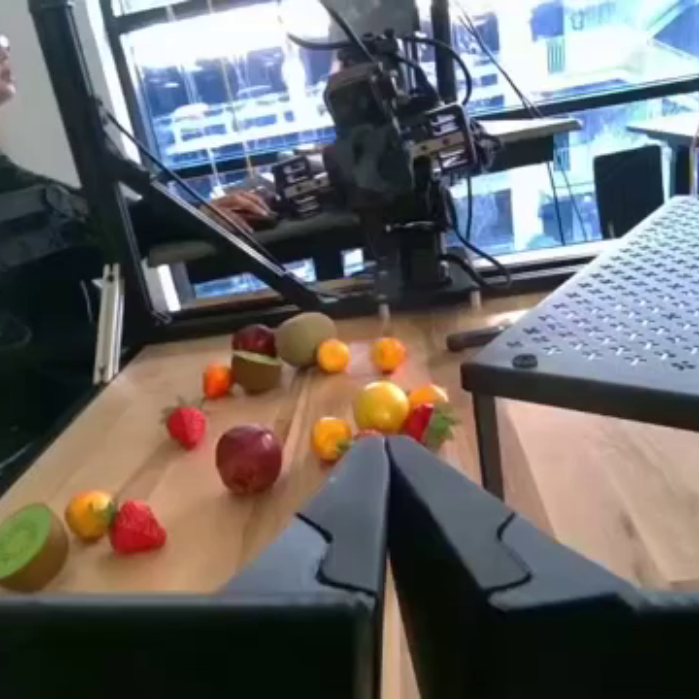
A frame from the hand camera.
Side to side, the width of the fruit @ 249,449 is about 4.4cm.
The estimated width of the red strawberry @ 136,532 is 2.9cm.
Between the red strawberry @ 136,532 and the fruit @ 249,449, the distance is 8.8cm.
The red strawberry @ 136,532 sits 39.3cm from the camera.
